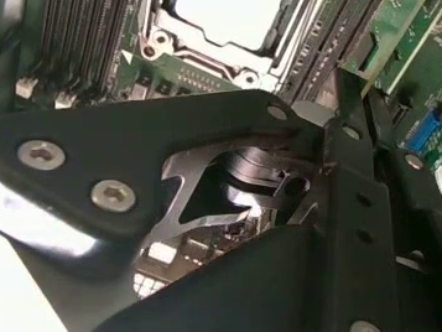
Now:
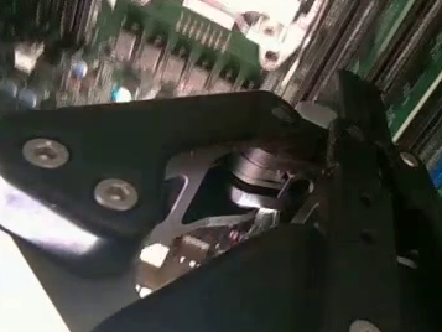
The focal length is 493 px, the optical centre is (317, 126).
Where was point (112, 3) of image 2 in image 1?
[128, 61]
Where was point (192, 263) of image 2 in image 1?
[195, 261]
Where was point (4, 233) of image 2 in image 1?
on the gripper
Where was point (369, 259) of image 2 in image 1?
on the gripper
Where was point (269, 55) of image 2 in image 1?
hidden
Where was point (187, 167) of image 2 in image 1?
on the gripper
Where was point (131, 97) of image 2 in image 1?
hidden
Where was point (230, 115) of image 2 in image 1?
on the gripper
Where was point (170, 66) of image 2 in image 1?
hidden
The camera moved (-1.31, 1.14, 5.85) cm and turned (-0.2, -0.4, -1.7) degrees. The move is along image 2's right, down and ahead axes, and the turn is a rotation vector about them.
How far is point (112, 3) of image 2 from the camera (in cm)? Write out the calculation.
In image 1: (128, 61)
Lens distortion: small
Without the rotation = (128, 61) rotated by (0.2, 0.4, 1.7) degrees = (134, 54)
Parallax in y = 54 - 3 = 51 px
Pixels from centre = 54 - 126 = -72 px
Depth = (focal length * move down - pixels from centre * move ahead) / parallax = (493 * 1.14 - (-72) * 5.85) / 51 = (562.02 - (-421.2)) / 51 = 983.22 / 51 = 19.3 cm
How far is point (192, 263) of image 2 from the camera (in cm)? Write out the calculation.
In image 1: (195, 261)
Lens distortion: small
Without the rotation = (195, 261) rotated by (0.2, 0.4, 1.7) degrees = (195, 255)
Parallax in y = 255 - 263 = -8 px, too small to triangulate
Estimated depth ~ 23.7 cm
